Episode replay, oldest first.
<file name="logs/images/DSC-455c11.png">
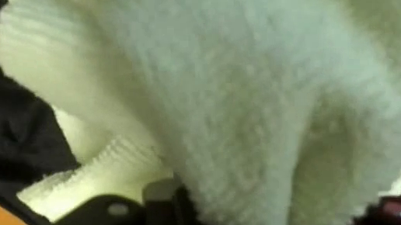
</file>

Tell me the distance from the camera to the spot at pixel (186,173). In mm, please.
110mm or so.
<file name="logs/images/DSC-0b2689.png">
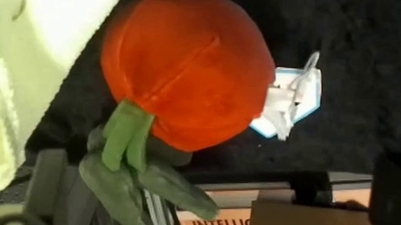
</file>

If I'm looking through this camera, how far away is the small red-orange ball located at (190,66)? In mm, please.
Roughly 251mm from the viewpoint.
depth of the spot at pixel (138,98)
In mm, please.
I'd say 262mm.
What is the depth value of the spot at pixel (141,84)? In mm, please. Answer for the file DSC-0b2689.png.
I'd estimate 259mm.
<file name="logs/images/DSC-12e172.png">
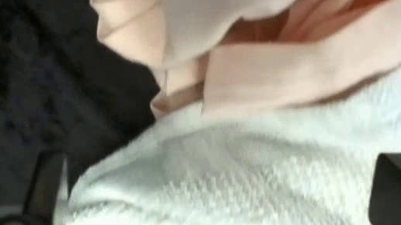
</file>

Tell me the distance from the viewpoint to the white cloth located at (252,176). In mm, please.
243mm from the camera.
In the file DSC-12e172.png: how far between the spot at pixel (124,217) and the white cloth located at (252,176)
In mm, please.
Just about 62mm.
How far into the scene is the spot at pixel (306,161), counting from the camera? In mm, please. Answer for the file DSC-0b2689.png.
That's 362mm.
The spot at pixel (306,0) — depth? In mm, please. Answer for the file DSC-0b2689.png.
About 292mm from the camera.
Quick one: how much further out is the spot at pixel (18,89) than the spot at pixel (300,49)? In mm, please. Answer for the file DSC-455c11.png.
About 231mm.
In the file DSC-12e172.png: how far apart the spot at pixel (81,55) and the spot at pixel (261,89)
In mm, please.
About 108mm, straight-line.
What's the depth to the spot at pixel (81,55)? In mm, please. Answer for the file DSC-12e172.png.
295mm.
